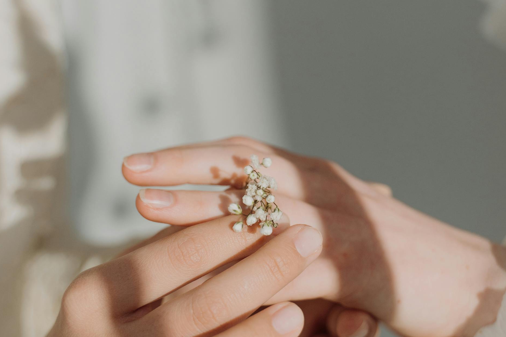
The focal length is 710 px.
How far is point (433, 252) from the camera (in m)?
0.401
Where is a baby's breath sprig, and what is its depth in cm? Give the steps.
Pixel: (258, 199)
Edges: (258, 156), (261, 233)
Span in the image = √((261 − 258)² + (233 − 156)²) = 77 px
True span ≈ 3.6 cm
Distance from the camera = focal length × true span / span in the image = 710 × 3.6 / 77 = 33.2 cm
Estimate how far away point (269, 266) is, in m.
0.300
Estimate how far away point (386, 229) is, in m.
0.401
